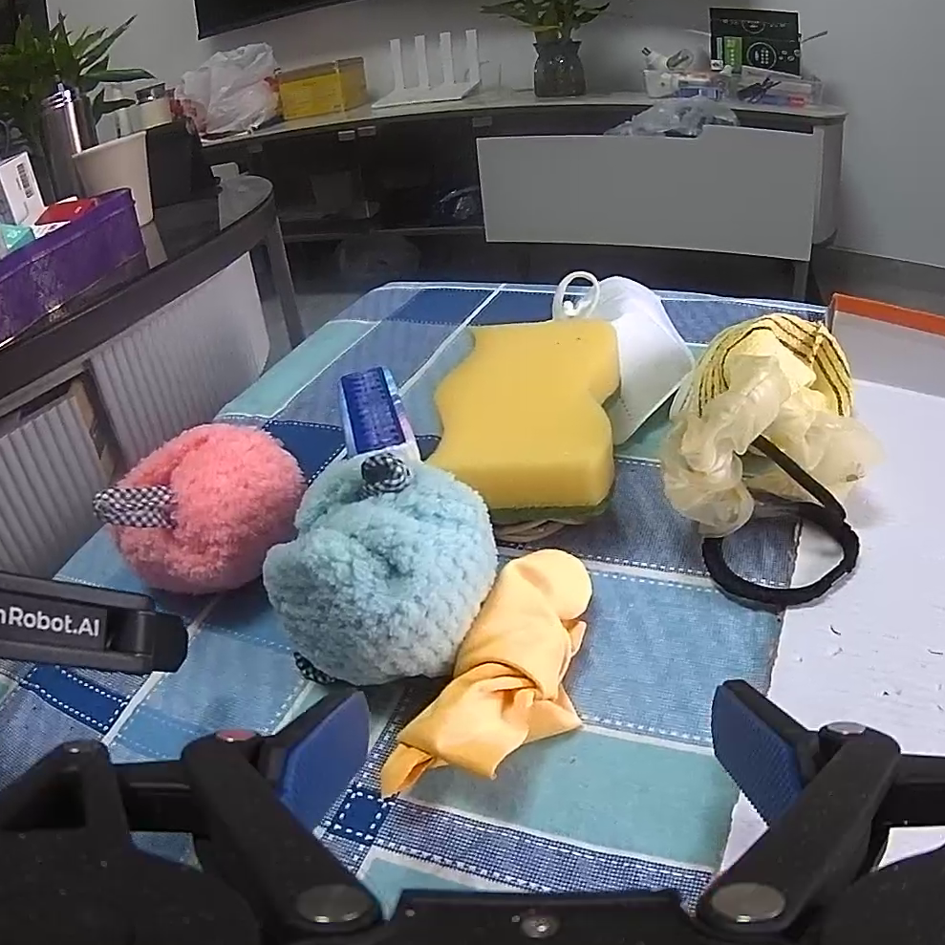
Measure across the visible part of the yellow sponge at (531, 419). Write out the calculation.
Real size ≈ 6.7 cm
Edges: (441, 415), (610, 424)
Size in the image = √((610 - 441)² + (424 - 415)²) = 169 px
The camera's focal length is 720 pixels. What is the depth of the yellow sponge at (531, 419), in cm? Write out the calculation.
Distance = focal length × real size / size in the image = 720 × 6.7 / 169 = 28.5 cm
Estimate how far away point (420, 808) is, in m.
0.198
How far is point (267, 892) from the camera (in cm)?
5.8
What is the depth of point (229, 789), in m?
0.076
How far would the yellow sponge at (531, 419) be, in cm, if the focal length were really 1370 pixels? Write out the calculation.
Distance = focal length × real size / size in the image = 1370 × 6.7 / 169 = 54.3 cm
